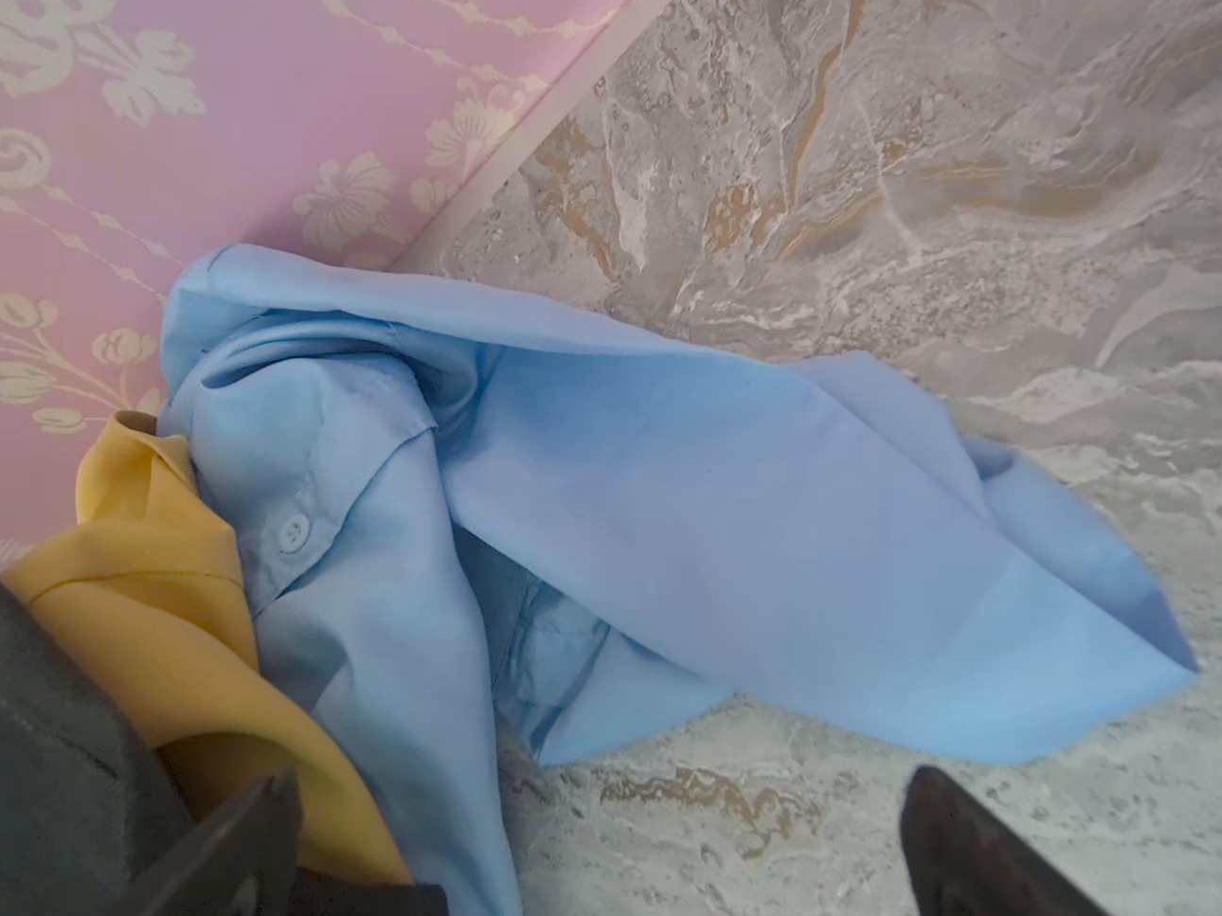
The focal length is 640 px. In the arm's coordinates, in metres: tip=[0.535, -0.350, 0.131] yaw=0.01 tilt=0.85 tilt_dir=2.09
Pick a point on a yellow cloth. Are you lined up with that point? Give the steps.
Yellow cloth: pixel (128, 585)
Spot straight below the gripper: (777, 709)
Error right in the picture ≈ -0.151 m
Error up in the picture ≈ 0.034 m
Picture right, in the arm's axes = (cos(yaw), sin(yaw)) = (cos(0.01), sin(0.01)) = (1.000, 0.010)
Picture up, in the arm's axes = (-sin(yaw), cos(yaw)) = (-0.010, 1.000)
Move = error right * picture right + error up * picture up = -0.151 * (1.000, 0.010) + 0.034 * (-0.010, 1.000) = (-0.151, 0.032) m
Goal = tip + move = (0.535, -0.350) + (-0.151, 0.032) = (0.384, -0.318) m
Distance to move = sqrt((-0.151)^2 + 0.032^2) = 0.154 m
Lined up (within 0.02 m)? 0.154 >= 0.02, so no
